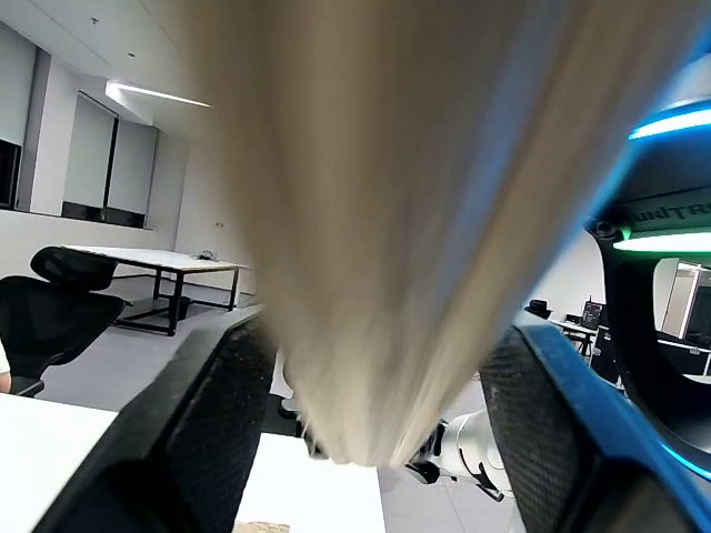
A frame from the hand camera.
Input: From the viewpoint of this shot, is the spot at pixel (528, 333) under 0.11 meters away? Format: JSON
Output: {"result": true}
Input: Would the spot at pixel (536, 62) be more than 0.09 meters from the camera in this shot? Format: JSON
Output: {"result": false}
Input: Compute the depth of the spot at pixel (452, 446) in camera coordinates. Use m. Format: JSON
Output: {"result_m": 0.378}
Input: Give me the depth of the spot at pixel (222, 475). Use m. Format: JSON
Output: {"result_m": 0.067}
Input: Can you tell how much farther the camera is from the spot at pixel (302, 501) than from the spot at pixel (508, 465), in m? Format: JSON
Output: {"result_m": 0.443}
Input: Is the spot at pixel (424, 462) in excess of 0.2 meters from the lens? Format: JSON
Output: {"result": true}
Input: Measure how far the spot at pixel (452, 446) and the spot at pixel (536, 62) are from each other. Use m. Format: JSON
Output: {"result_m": 0.404}
